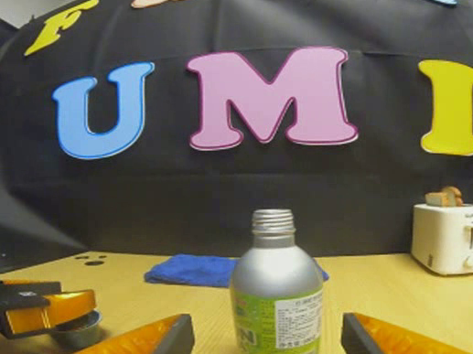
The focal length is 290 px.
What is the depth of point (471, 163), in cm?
57.1
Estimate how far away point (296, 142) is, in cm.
60.9
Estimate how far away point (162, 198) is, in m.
0.673
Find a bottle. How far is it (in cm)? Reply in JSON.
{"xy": [277, 286], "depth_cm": 17.6}
